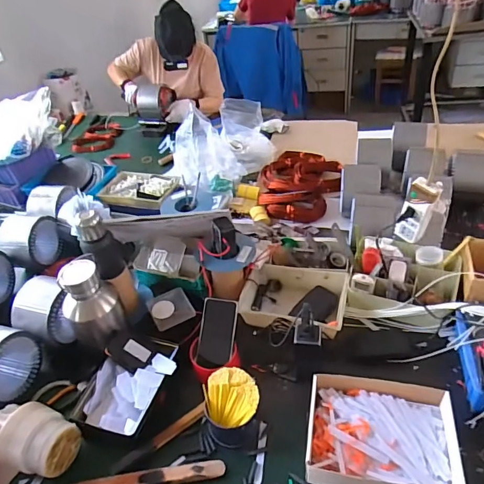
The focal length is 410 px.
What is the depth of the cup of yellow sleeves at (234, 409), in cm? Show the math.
Edges: (233, 367), (233, 448)
True span across the line of sight ~ 15.7 cm
Apparent span = 448 - 367 = 81 px
Depth = focal length * true span / apparent span = 410 * 15.7 / 81 = 79.5 cm
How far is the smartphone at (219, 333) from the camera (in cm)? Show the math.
Edges: (223, 299), (211, 368)
True span across the line of sight ~ 15.3 cm
Apparent span = sqrt((223 - 211)**2 + (368 - 299)**2) = 70 px
Depth = focal length * true span / apparent span = 410 * 15.3 / 70 = 89.6 cm
